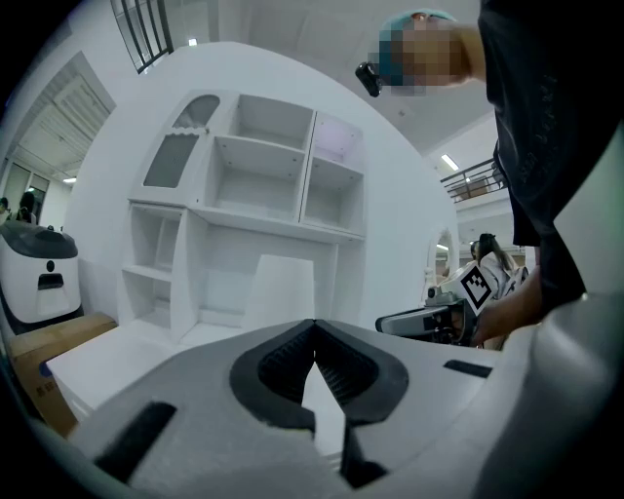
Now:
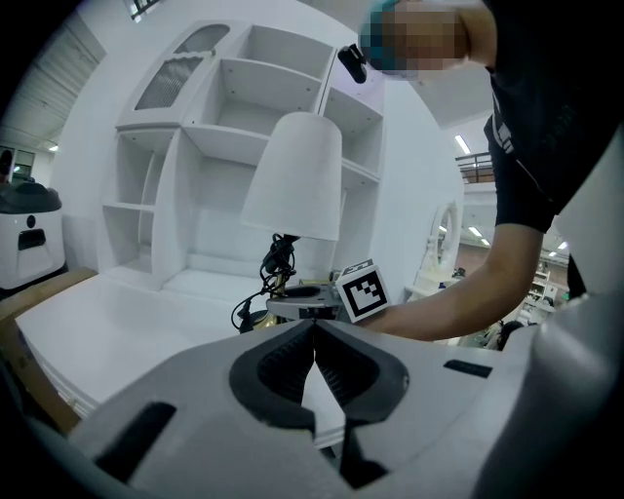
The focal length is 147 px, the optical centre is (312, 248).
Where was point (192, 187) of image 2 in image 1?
[201, 252]
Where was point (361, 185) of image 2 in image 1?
[349, 242]
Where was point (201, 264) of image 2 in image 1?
[211, 319]
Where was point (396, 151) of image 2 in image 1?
[382, 196]
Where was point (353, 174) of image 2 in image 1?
[340, 237]
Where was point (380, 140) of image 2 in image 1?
[362, 199]
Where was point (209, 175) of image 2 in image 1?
[215, 240]
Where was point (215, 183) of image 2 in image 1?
[221, 247]
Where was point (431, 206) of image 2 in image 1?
[423, 239]
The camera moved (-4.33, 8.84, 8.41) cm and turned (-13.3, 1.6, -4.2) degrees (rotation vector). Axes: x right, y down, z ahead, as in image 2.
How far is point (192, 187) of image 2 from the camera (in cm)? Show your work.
In image 1: (201, 252)
Lens distortion: too large to triangulate
Estimated depth ≈ 45.0 cm
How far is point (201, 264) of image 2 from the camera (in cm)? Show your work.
In image 1: (211, 319)
Lens distortion: too large to triangulate
Estimated depth ≈ 52.3 cm
